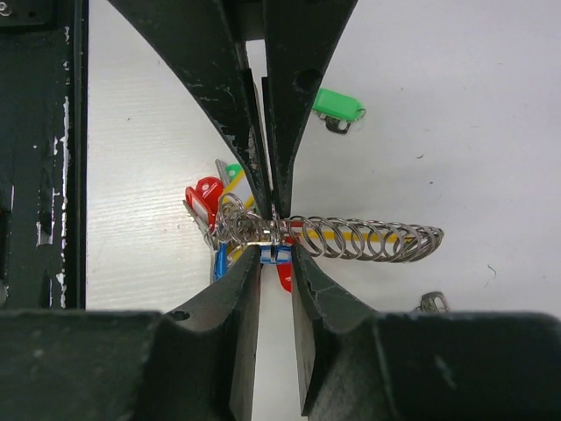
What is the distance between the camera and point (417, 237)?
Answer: ~0.174 meters
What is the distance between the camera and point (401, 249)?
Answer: ~0.177 meters
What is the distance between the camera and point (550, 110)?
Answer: ~0.301 meters
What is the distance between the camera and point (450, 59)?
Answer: ~0.308 meters
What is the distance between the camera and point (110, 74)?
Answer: ~0.286 meters
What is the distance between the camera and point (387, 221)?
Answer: ~0.268 meters
